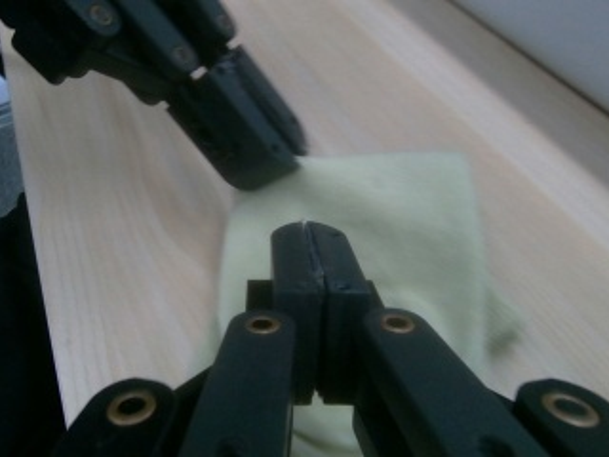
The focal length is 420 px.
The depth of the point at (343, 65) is 8.5 in.
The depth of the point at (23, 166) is 6.9 in.
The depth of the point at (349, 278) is 2.9 in.
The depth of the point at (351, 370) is 2.9 in.
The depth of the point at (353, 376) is 2.9 in.
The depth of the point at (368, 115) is 7.8 in.
